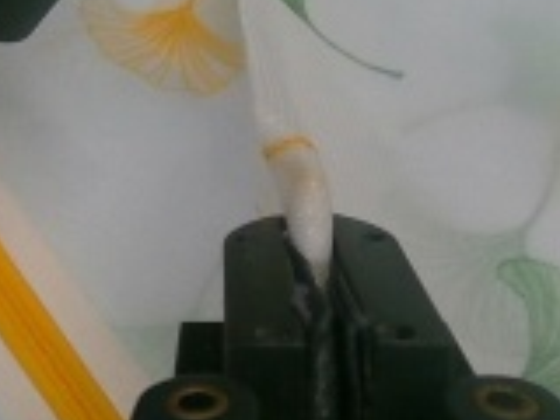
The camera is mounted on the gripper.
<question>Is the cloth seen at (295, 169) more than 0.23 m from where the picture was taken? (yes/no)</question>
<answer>no</answer>
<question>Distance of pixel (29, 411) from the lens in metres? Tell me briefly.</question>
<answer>Measured from the camera, pixel (29, 411) is 0.153 m away.</answer>
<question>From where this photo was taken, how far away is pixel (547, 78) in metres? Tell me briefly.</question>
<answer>Relative to the camera, pixel (547, 78) sits at a depth of 0.203 m.</answer>
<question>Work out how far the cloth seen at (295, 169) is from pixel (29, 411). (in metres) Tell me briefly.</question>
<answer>The vector from the cloth seen at (295, 169) to pixel (29, 411) has a length of 0.079 m.</answer>
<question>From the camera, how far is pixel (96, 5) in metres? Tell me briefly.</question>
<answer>The camera is separated from pixel (96, 5) by 0.219 m.</answer>
